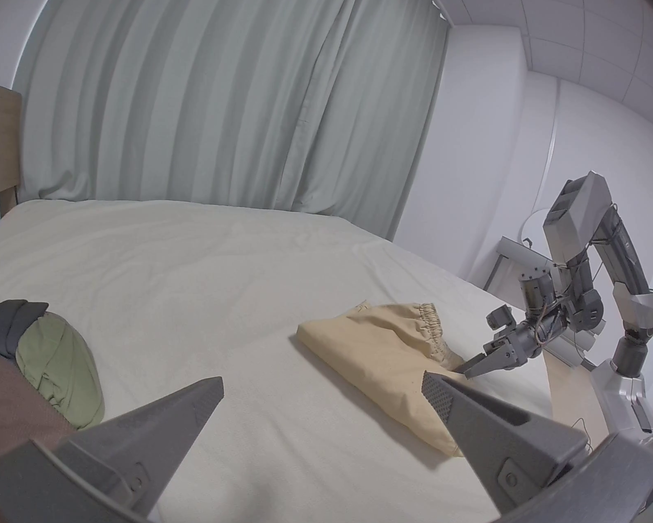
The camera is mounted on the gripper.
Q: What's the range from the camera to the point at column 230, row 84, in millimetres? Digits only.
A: 799
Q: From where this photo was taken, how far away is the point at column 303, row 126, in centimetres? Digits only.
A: 113.5
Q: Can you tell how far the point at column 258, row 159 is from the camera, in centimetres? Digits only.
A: 110.9
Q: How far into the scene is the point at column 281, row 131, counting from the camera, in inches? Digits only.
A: 44.3
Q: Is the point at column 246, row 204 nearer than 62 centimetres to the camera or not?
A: No.
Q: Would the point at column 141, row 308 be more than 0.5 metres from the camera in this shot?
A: No.
